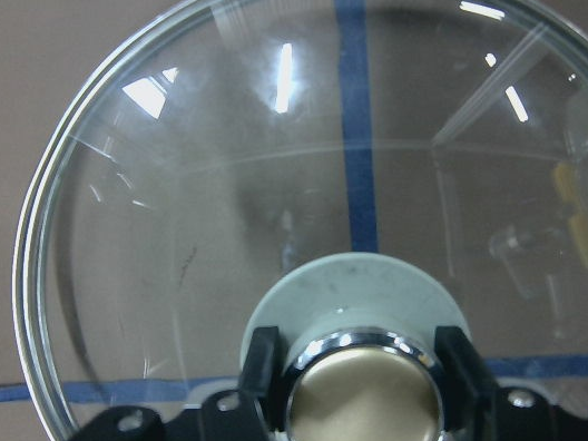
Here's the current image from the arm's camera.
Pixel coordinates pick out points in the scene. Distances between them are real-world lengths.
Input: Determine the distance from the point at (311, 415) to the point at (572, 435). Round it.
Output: 6 centimetres.
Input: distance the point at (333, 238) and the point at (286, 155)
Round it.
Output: 4 centimetres.
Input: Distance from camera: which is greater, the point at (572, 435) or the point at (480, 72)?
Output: The point at (480, 72).
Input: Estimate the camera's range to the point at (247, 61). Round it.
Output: 19 centimetres.
